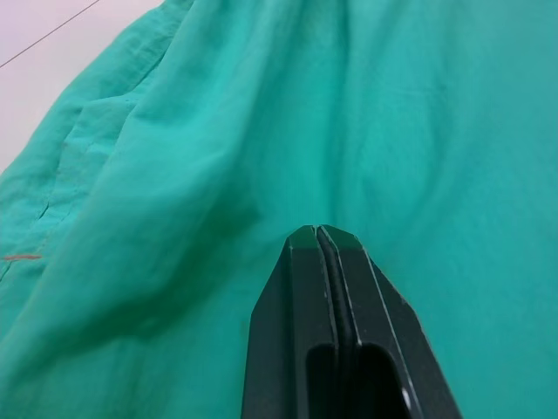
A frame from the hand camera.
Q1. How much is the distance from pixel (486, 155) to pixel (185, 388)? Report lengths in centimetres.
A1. approx 10.1 centimetres

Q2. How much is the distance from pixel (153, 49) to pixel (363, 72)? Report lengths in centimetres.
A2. approx 7.7 centimetres

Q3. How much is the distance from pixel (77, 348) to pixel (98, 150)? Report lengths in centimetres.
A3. approx 6.1 centimetres

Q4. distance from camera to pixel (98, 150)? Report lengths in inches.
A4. Its depth is about 4.1 inches.

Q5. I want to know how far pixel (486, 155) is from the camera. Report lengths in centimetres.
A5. I'd say 9.9 centimetres.

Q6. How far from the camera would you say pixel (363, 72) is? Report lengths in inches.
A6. 4.5 inches.

